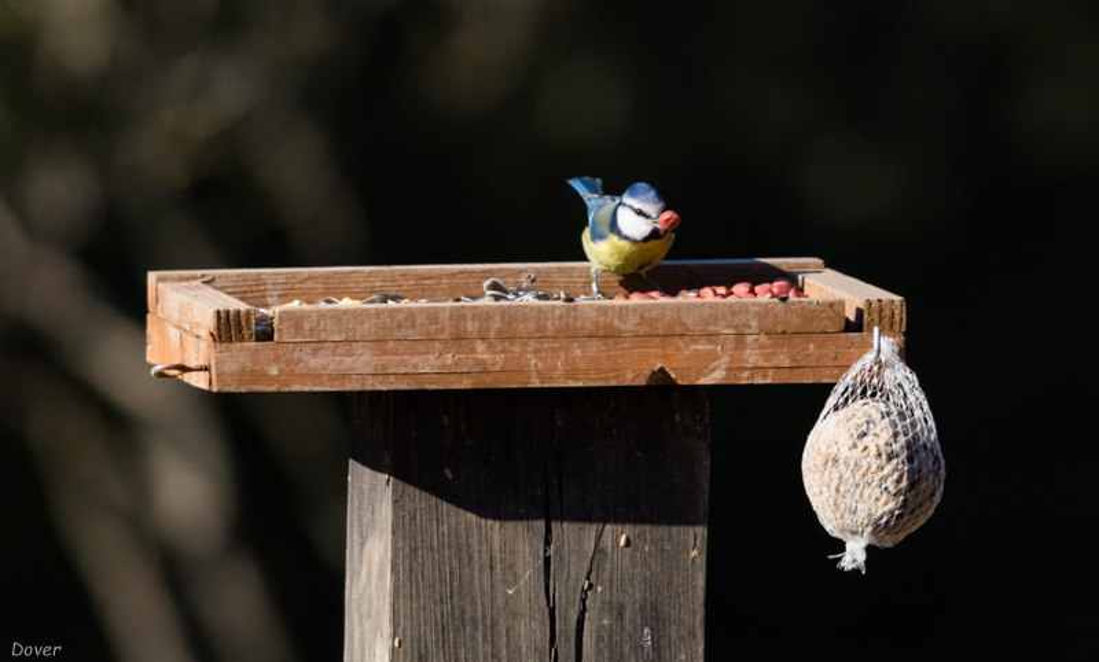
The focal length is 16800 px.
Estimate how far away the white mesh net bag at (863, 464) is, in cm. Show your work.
Endpoints: (879, 327), (844, 570)
Physical span ≈ 11.5 cm
Apparent span = √((879 - 844)² + (570 - 327)²) = 246 px
Depth = focal length · physical span / apparent span = 16800 · 11.5 / 246 = 785.4 cm
